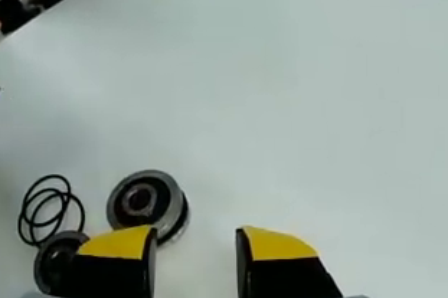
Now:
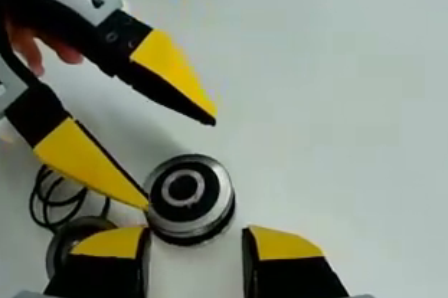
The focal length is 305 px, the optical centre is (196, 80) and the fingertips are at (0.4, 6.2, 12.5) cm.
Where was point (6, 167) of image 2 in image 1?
out of view
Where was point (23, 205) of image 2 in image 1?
[12, 226]
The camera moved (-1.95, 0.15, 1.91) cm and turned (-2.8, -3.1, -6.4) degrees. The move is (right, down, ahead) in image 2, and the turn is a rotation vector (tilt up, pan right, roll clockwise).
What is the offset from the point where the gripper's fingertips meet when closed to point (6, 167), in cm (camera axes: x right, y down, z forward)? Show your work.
Same point in image 1: out of view, so can't triangulate
Depth ≈ 18.5 cm
Right of the camera ≈ -13.9 cm
Down from the camera ≈ 6.4 cm
Offset = (right, down, depth) − fingertips = (-13.9, 6.4, 18.5) − (0.4, 6.2, 12.5) = (-14.3, 0.2, 6.0) cm
Would the fingertips close on that exact spot? no
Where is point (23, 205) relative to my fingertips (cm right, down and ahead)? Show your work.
Same point in image 1: (12, 226)
Lens distortion: too large to triangulate
Depth ≈ 15.7 cm
Right of the camera ≈ -10.8 cm
Down from the camera ≈ 7.8 cm
Offset = (right, down, depth) − fingertips = (-10.8, 7.8, 15.7) − (0.4, 6.2, 12.5) = (-11.2, 1.6, 3.2) cm
Would the fingertips close on that exact spot? no
